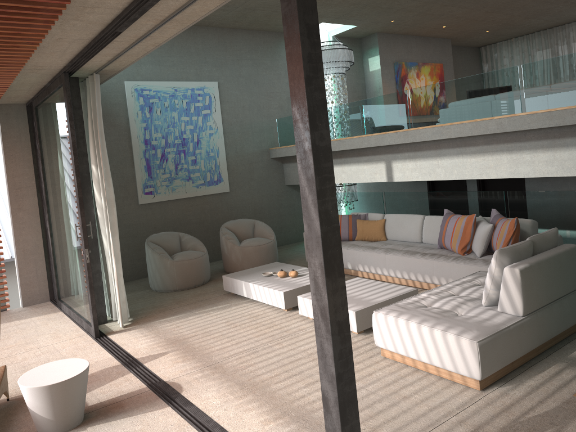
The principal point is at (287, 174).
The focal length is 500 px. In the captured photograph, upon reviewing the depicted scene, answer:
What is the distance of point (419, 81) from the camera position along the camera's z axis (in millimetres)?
11768

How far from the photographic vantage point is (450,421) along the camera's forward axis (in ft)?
10.2

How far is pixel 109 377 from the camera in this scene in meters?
4.38

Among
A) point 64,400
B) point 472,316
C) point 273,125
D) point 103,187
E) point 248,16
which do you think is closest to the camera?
point 64,400

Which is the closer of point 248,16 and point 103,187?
point 103,187

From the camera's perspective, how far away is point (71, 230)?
233 inches

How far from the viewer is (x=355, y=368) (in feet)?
13.1

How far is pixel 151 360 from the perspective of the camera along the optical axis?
15.2ft

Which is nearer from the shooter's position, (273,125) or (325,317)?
(325,317)

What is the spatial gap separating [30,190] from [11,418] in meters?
4.25

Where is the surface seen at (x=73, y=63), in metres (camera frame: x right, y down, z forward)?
(-2.16, -1.12, 5.02)

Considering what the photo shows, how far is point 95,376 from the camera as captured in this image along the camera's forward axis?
445cm

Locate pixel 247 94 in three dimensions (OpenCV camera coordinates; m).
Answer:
(-0.78, -1.54, 9.61)

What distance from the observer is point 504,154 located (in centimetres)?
619

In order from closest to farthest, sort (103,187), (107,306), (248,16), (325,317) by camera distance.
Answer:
(325,317) → (103,187) → (107,306) → (248,16)

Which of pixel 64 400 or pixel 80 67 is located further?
pixel 80 67

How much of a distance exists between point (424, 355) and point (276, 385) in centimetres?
116

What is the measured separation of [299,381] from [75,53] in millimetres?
3606

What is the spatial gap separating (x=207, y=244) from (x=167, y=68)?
3.20 meters

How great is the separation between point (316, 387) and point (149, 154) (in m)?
5.65

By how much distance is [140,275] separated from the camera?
8.27 metres

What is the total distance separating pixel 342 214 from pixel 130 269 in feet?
13.0

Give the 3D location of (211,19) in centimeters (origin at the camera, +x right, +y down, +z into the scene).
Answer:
(-135, -272, 876)
